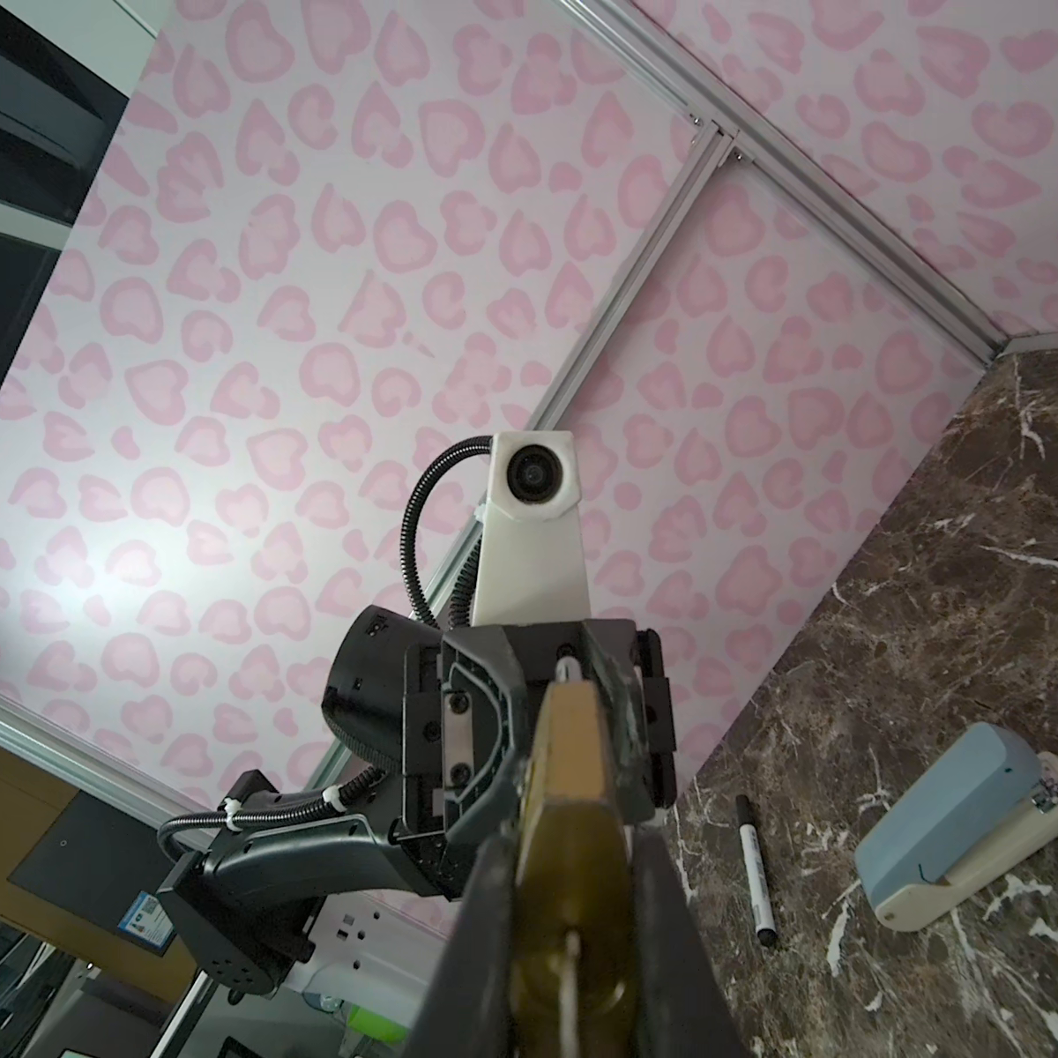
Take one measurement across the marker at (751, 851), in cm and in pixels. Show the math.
Actual size ≈ 13.8 cm
Edges: (741, 795), (769, 947)
Size in the image = √((769 − 741)² + (947 − 795)²) = 155 px
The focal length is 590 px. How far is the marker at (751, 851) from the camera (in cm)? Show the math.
Depth = focal length × actual size ÷ size in the image = 590 × 13.8 ÷ 155 = 52.5 cm
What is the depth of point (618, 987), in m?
0.064
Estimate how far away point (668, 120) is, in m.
0.664
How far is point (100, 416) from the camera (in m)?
0.702
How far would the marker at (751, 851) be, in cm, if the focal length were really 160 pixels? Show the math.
Depth = focal length × actual size ÷ size in the image = 160 × 13.8 ÷ 155 = 14.2 cm
